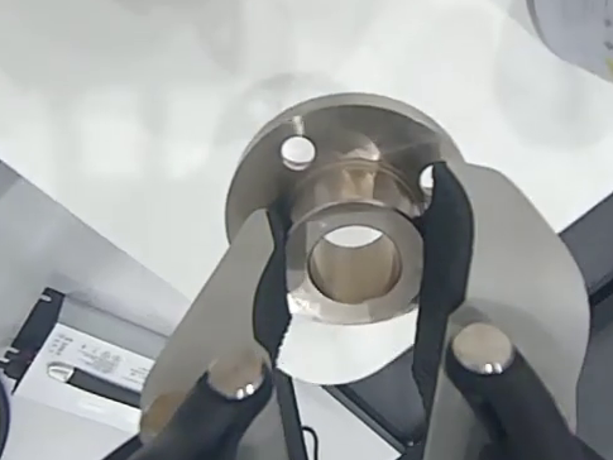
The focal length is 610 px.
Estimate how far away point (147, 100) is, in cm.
18.3
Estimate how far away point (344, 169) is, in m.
0.126
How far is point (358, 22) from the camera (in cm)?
18.4
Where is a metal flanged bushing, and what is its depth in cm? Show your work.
Position in the image: (339, 161)
Endpoints: (302, 314), (366, 95)
Size in pixels = sqrt((366 - 302)^2 + (314 - 95)^2) = 228 px
True size: about 5.0 cm
Depth = focal length * true size / size in pixels = 610 * 5.0 / 228 = 13.4 cm
